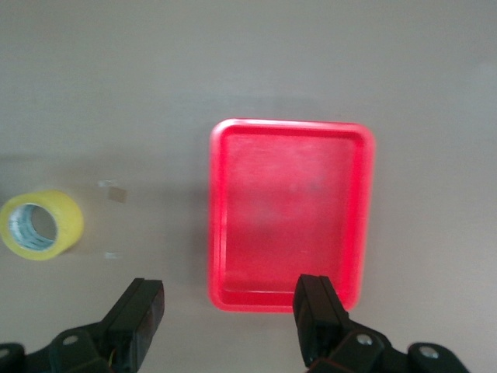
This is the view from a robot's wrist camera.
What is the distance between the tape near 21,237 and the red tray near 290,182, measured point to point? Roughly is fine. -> 45 centimetres.
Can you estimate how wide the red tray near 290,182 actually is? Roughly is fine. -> 26 centimetres.
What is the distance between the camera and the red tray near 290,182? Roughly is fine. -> 52 centimetres.
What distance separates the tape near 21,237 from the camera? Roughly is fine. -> 49 centimetres.
